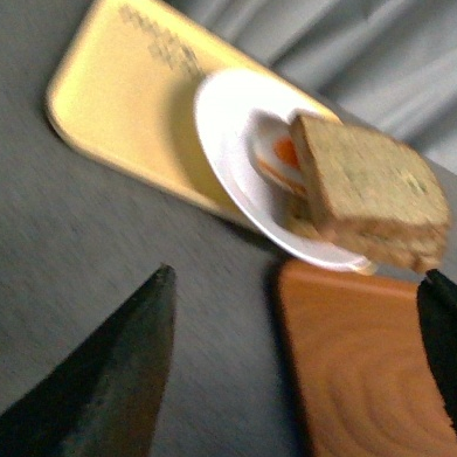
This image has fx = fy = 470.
70cm forward along the gripper axis — would that still leave it short of the plate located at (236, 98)?
[A] Yes
[B] No
[B]
Does the end effector need a leftward or rightward shift to align with the plate?
[A] right
[B] left
[B]
